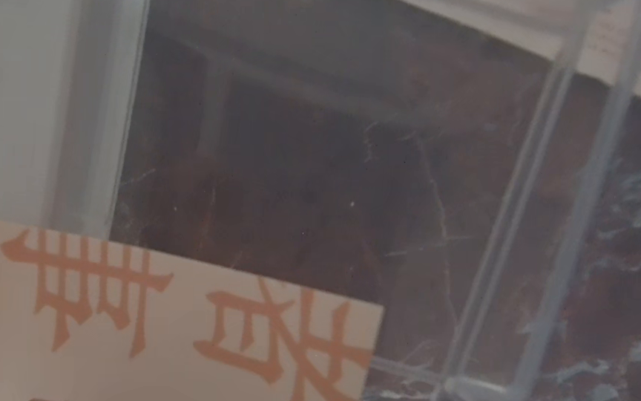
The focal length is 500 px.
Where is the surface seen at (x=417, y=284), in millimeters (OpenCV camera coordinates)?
(29, 27, 179)

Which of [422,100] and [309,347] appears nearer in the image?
[309,347]

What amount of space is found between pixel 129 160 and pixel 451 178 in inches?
4.07

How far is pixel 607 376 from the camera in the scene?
192mm

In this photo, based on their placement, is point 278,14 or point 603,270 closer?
point 278,14

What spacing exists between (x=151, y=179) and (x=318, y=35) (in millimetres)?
66

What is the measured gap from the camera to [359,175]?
0.174 m

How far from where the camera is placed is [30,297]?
0.267 ft

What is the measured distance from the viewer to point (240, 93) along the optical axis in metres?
0.166

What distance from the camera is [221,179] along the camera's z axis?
16.5cm

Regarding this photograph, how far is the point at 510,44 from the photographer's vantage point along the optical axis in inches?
7.13

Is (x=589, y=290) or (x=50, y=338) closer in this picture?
(x=50, y=338)

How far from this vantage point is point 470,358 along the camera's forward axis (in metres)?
0.183

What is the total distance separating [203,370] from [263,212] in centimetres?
8.4

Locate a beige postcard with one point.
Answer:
[97,375]

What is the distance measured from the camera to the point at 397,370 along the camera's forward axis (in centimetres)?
17.9

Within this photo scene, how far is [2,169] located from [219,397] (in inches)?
2.36

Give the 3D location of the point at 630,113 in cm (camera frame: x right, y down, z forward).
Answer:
(8.8, -2.2, 18.9)
